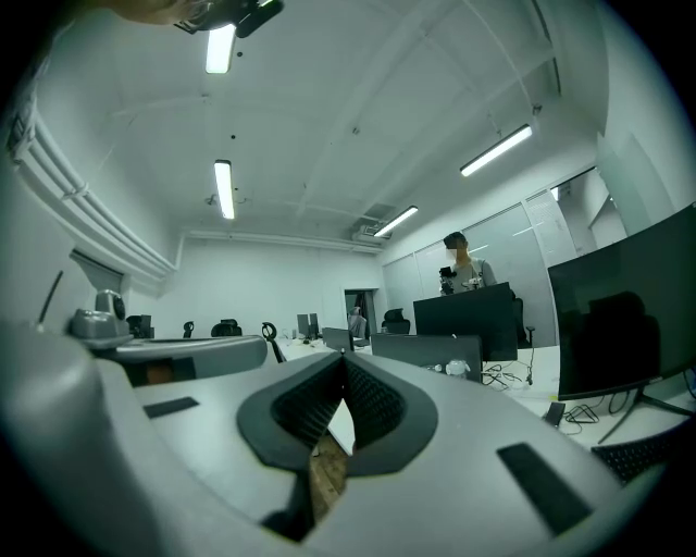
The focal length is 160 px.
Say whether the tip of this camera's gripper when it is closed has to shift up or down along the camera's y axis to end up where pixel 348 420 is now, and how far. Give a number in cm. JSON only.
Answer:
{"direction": "down", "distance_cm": 52.1}

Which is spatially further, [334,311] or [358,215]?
[334,311]

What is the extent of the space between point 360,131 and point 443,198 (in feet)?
6.729

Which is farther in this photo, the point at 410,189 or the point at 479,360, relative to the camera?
the point at 410,189

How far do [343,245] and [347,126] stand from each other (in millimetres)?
2539

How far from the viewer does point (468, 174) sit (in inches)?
71.10

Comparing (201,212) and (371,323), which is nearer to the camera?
(201,212)

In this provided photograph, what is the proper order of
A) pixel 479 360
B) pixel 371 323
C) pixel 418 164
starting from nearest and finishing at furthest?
pixel 479 360
pixel 418 164
pixel 371 323

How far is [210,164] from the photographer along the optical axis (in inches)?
71.23

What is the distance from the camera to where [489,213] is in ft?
6.907

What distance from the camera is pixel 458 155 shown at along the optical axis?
228.8cm

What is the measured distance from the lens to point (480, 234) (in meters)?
2.288

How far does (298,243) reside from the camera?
3.512 metres

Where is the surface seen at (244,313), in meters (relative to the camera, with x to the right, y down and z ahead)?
(-2.083, 0.801, 2.938)

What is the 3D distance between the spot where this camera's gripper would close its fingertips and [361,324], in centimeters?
321.6

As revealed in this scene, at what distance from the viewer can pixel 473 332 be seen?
2.312 ft

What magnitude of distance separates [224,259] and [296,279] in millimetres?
1627

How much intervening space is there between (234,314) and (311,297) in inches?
66.32

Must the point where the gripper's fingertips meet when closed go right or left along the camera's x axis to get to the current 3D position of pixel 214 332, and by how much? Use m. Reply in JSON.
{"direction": "left", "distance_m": 1.101}

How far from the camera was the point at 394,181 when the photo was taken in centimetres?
275.1

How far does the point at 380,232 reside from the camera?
346.3cm

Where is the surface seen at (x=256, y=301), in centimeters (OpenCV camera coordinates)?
(-189.5, 57.6, 311.6)

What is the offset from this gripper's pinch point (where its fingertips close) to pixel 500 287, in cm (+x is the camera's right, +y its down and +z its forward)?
(71.4, 1.0, 48.7)

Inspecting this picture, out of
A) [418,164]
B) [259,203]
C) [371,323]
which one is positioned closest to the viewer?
[418,164]

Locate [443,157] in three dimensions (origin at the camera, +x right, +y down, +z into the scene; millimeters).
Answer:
(1758, -2154, 2389)

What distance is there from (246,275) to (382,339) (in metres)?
3.167

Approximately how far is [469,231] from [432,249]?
84.3 centimetres
